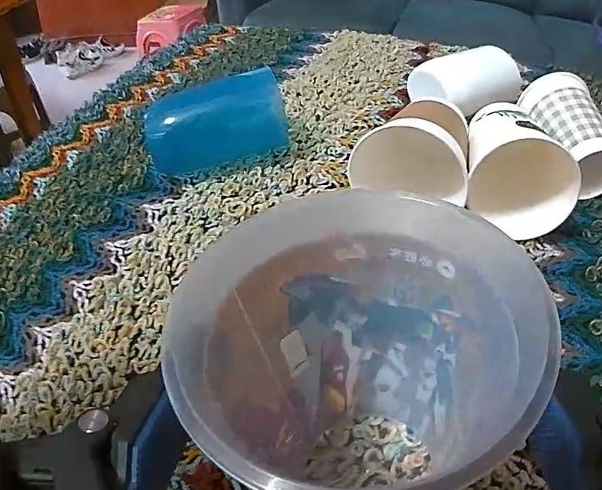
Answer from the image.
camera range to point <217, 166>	32.4 cm
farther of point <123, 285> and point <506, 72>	point <506, 72>
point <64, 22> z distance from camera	242.6 cm
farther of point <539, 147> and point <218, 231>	point <218, 231>
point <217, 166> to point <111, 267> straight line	11.3 cm
